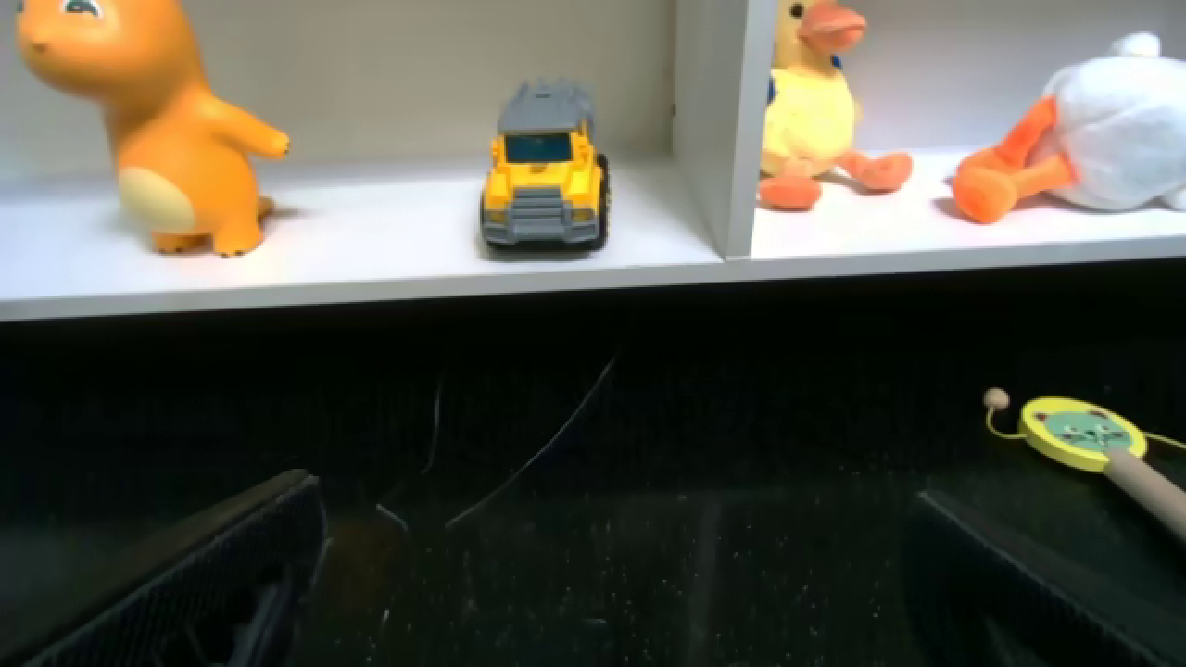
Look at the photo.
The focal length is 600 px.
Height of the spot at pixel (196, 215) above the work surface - 0.120 metres
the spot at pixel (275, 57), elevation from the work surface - 0.170 metres
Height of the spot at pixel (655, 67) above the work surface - 0.150 metres
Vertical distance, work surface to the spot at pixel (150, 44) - 0.200 metres
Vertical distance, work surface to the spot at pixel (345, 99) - 0.139 metres
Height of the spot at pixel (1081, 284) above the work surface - 0.000 metres
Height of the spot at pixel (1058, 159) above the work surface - 0.124 metres
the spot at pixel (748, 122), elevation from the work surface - 0.160 metres
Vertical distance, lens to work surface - 0.231 metres
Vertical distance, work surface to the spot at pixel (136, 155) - 0.152 metres
